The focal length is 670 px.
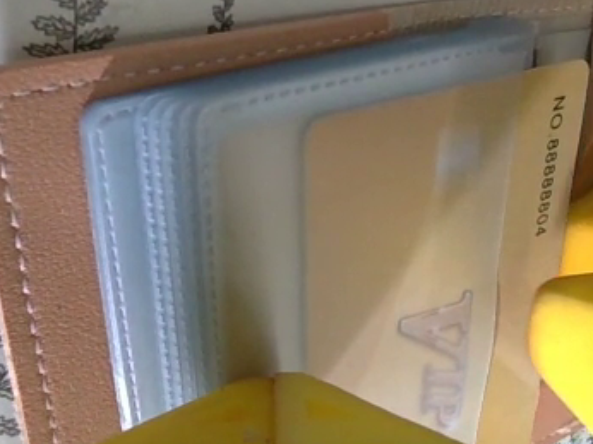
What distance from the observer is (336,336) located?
9.9cm

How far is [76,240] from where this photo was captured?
0.264ft

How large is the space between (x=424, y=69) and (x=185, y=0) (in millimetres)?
33

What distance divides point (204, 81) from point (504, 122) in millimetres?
50

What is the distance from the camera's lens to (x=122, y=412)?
0.306 ft

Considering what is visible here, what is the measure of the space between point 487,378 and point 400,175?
51 millimetres

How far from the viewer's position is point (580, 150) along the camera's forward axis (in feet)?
0.401

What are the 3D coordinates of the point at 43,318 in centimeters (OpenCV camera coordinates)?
(-3.1, 1.2, 8.2)

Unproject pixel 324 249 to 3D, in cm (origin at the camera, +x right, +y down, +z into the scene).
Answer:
(0.4, 0.4, 9.2)

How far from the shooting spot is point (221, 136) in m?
0.076

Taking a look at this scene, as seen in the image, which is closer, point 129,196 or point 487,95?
point 129,196

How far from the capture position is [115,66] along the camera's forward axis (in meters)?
0.074

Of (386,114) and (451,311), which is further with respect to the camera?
(451,311)

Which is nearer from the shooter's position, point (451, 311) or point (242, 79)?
point (242, 79)

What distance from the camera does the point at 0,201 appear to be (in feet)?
0.242

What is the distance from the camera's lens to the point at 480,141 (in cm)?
10.2

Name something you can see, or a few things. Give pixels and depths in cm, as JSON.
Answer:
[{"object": "orange-gold credit card", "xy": [446, 251], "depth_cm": 10.6}]

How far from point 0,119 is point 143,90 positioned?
16 millimetres
